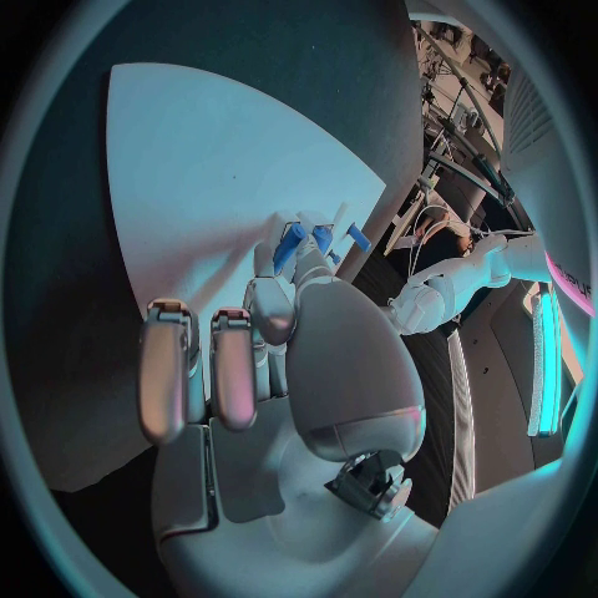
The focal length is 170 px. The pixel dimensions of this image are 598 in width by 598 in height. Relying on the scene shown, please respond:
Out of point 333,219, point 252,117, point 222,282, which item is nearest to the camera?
point 252,117

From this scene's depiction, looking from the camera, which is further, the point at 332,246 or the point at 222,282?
the point at 332,246

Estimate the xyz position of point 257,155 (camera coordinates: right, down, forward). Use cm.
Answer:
(-2.3, -7.1, 8.8)

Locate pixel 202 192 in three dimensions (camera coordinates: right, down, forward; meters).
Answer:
(-0.051, -0.047, 0.078)

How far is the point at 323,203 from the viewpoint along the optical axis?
0.17m

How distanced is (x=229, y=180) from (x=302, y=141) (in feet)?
0.19

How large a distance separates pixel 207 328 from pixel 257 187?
122 mm

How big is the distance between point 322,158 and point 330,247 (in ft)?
0.44

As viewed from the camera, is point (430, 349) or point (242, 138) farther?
point (430, 349)

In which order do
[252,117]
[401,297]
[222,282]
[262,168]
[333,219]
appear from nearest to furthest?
[252,117], [262,168], [222,282], [333,219], [401,297]

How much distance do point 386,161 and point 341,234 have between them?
136 mm

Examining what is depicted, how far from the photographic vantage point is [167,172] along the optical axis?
2.27 inches

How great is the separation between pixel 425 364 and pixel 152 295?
2.22 metres

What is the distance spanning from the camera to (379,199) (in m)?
0.32

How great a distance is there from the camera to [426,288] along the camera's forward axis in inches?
11.92

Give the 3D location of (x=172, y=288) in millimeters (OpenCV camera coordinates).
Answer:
(-86, -6, 100)

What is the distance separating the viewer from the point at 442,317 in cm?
29.2

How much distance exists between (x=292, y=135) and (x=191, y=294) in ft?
0.40

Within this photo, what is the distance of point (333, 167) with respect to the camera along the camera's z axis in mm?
145

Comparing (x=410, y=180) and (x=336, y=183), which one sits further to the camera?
(x=410, y=180)

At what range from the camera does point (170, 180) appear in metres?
0.06

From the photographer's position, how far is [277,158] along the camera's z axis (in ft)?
0.33

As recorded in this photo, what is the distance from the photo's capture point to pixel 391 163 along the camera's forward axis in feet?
0.80
